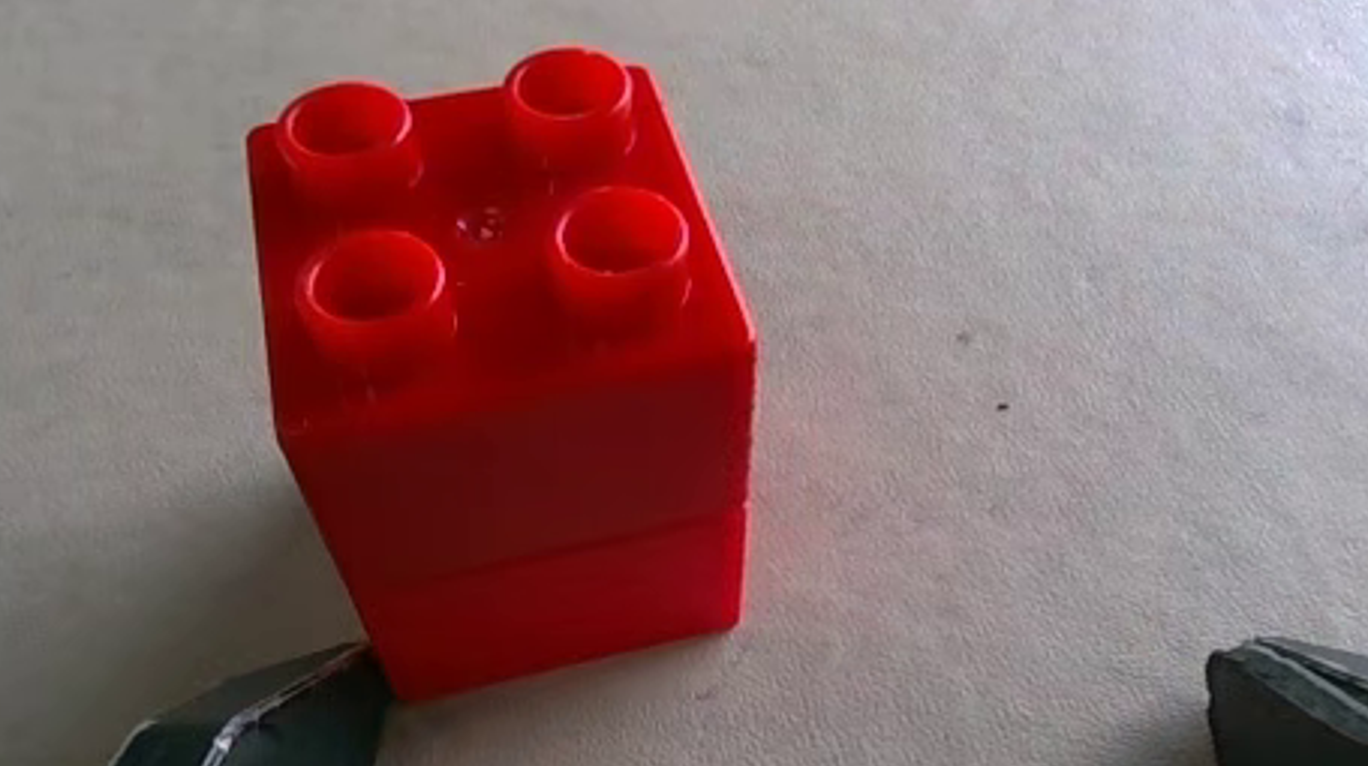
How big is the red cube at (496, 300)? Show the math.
Actual size ≈ 4.7 cm
Opposite edges: (450, 93), (576, 659)
Size in pixels = sqrt((576 - 450)^2 + (659 - 93)^2) = 580 px
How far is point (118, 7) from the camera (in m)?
0.155
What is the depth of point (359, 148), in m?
0.087
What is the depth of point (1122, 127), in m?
0.144
